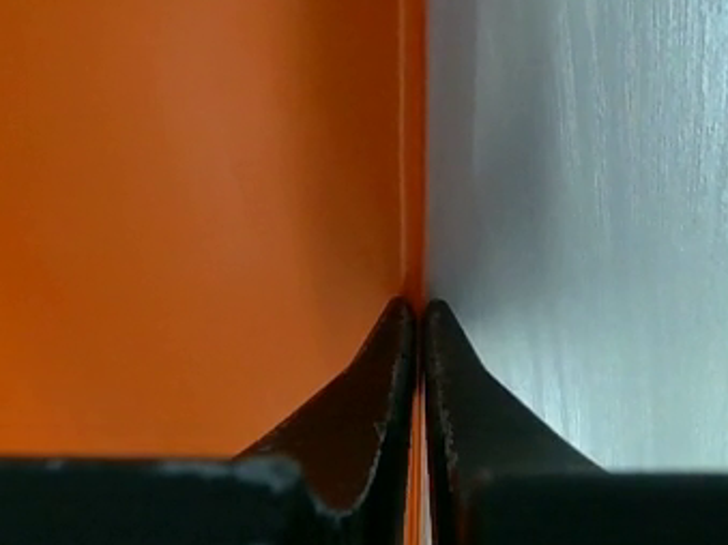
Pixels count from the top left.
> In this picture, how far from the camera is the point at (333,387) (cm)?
Depth: 10.8cm.
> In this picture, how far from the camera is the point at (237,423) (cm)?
Depth: 17.4cm.
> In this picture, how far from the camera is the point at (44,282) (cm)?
Depth: 16.1cm.
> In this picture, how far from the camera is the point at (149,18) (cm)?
Depth: 12.6cm.
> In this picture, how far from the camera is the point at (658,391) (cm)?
Depth: 15.1cm.
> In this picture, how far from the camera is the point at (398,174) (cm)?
Depth: 13.4cm.
